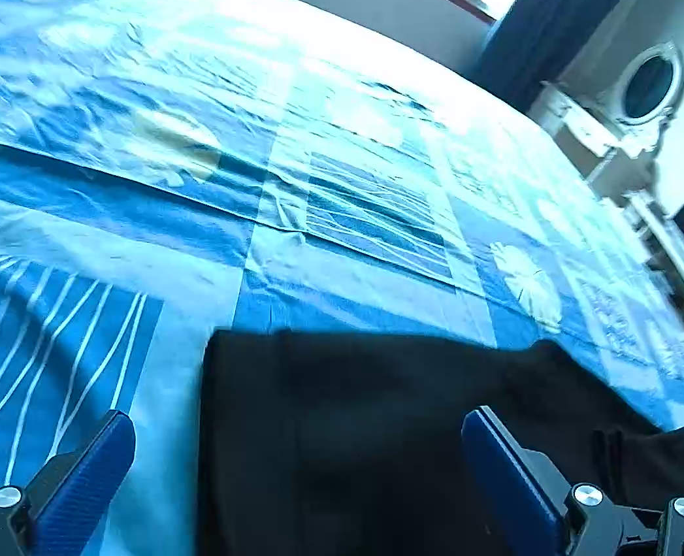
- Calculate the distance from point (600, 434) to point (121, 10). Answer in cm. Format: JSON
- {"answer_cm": 93.0}
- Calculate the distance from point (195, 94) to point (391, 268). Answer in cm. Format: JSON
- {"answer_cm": 29.4}
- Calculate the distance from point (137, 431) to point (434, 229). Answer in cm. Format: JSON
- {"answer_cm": 34.3}
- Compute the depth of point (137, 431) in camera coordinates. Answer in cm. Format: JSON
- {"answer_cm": 15.8}
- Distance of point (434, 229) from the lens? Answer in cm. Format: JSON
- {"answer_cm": 41.6}
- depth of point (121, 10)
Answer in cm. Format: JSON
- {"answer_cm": 53.4}
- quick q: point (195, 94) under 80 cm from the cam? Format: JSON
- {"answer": true}
